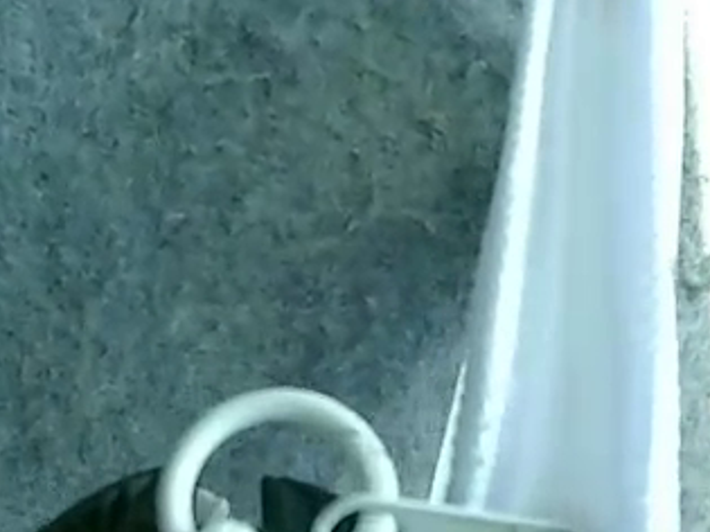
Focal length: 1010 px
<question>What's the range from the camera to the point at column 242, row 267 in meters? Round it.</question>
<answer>0.27 meters.</answer>
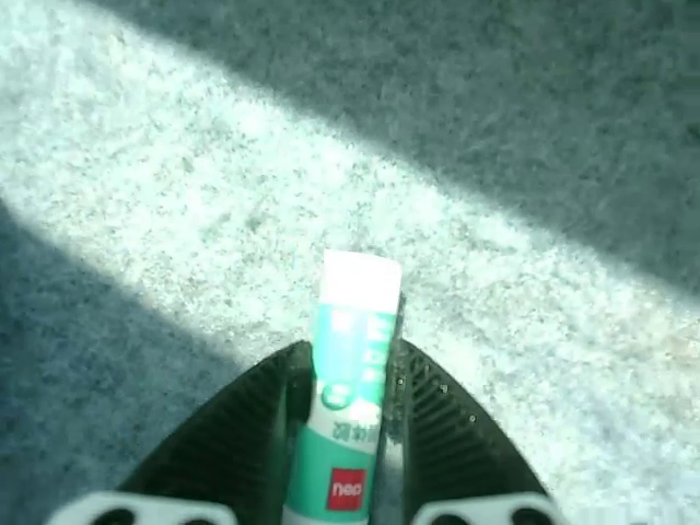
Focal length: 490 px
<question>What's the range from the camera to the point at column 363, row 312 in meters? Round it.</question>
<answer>0.12 meters.</answer>
